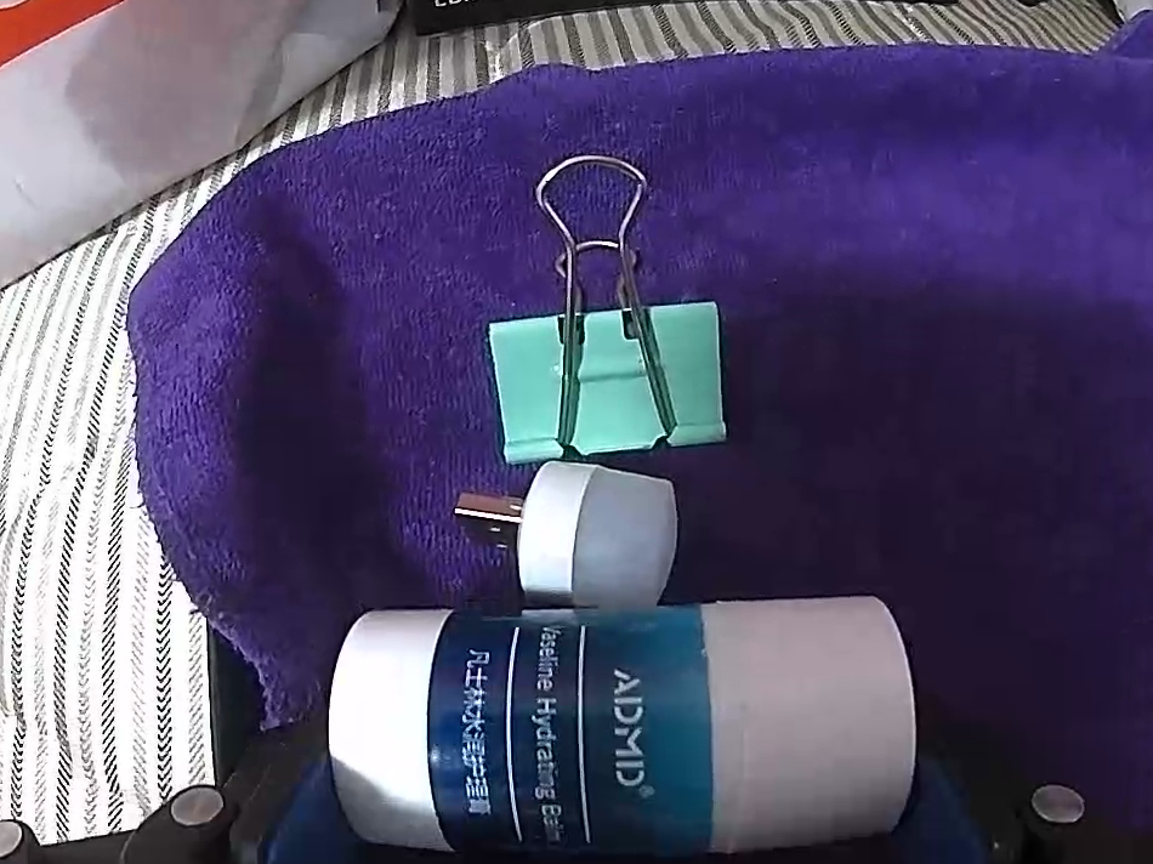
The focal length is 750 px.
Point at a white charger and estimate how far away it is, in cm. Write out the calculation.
Pixel: (592, 535)
Edges: (481, 531), (676, 538)
Span in pixels = sqrt((676 - 481)^2 + (538 - 531)^2) = 195 px
Real span: about 3.2 cm
Depth = focal length * real span / span in pixels = 750 * 3.2 / 195 = 12.3 cm
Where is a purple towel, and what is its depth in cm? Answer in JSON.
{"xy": [1004, 414], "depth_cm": 14.2}
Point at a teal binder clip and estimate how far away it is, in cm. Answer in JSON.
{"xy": [634, 376], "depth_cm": 13.3}
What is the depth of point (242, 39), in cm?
16.8
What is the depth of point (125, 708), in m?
0.125
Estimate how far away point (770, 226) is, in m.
0.165
